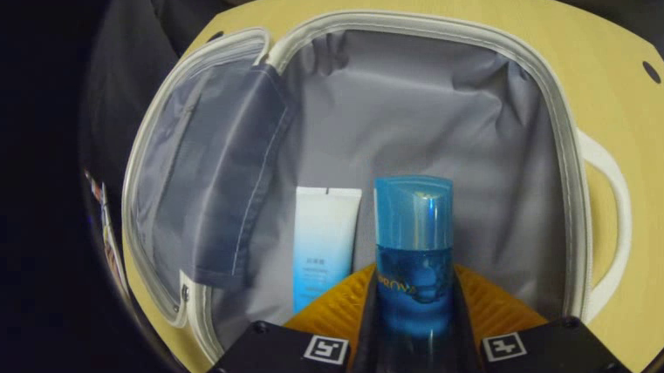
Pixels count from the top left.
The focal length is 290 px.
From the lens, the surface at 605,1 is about 240 mm away.
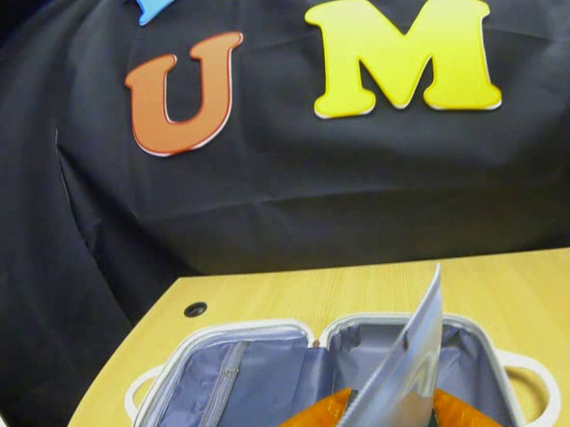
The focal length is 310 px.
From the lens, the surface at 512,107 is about 415 mm away.
